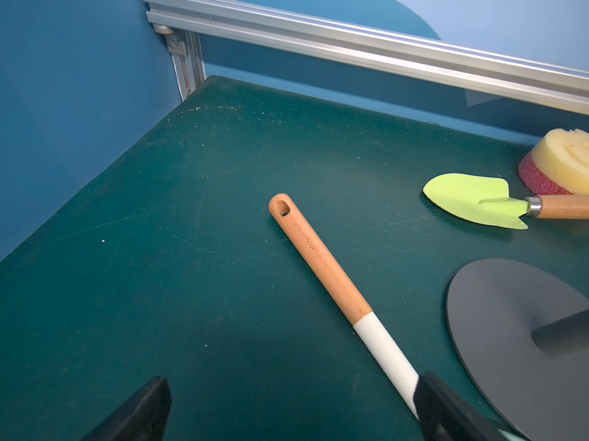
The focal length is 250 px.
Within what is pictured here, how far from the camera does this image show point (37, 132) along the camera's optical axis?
0.773 ft

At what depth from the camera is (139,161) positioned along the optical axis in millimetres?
263

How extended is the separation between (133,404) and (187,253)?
5.26 inches

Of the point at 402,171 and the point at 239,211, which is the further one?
the point at 402,171

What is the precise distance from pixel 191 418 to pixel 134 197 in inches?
7.22

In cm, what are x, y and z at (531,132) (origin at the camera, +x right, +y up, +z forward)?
(32.1, 11.0, 34.8)

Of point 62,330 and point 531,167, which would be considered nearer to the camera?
point 62,330

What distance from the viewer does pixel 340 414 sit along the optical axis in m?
0.14

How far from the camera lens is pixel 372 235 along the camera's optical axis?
22.7 centimetres

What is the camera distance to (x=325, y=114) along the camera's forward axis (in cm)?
36.0

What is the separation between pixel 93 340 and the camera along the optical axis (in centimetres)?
15.2

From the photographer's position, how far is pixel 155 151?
0.28 meters

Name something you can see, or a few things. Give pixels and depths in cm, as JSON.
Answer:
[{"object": "dark green mat", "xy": [134, 267], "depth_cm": 18.6}]

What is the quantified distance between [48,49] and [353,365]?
0.37m

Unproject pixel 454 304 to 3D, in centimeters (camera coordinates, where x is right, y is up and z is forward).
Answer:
(12.2, -6.1, 18.6)

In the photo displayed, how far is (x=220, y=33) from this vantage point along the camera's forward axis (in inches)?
12.87

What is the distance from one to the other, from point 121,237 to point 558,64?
1.637ft

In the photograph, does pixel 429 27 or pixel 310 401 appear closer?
pixel 310 401
